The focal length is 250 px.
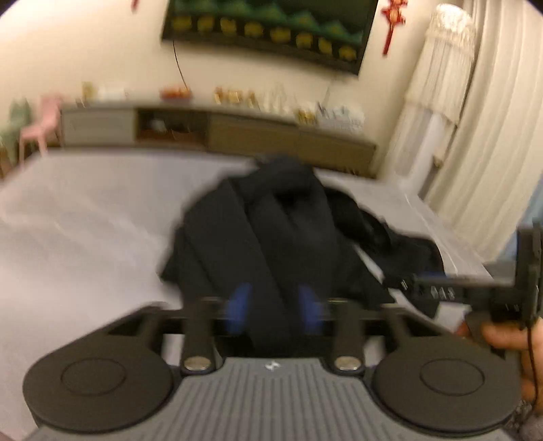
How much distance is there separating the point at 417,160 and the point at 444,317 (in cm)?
173.3

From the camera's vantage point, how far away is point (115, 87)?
138.8cm

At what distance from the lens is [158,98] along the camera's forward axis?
145.4 centimetres

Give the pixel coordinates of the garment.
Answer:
[288,234]

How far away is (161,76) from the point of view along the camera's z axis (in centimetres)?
142.5

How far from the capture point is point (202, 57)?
55.11 inches

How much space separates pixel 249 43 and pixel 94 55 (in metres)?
1.17

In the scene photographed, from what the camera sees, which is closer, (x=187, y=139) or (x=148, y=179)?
(x=148, y=179)

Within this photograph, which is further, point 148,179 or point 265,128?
point 265,128

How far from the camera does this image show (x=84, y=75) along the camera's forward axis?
1.25 meters

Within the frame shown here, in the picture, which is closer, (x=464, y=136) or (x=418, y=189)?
(x=464, y=136)

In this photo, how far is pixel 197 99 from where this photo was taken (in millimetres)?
1569

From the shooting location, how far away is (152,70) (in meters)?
1.38

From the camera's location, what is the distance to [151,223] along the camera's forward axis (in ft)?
1.26

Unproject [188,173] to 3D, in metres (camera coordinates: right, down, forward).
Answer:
(-0.192, -0.136, 0.555)

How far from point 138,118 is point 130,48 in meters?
0.60

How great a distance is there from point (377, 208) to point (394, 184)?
1465 mm

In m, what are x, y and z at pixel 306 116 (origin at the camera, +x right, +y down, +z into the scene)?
(0.246, -0.831, 1.683)
